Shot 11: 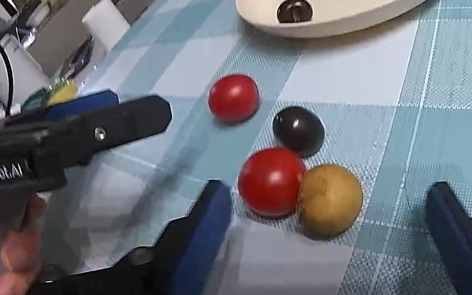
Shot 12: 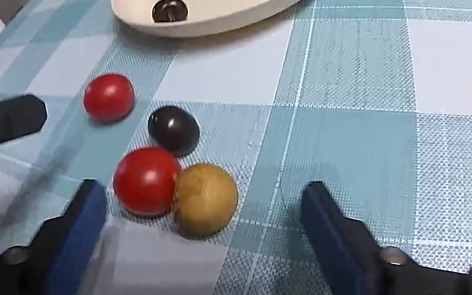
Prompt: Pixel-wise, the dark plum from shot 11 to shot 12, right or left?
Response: Left

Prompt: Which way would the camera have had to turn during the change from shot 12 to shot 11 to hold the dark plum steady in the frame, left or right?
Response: Right

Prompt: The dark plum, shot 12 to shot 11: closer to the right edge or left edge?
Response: Right edge

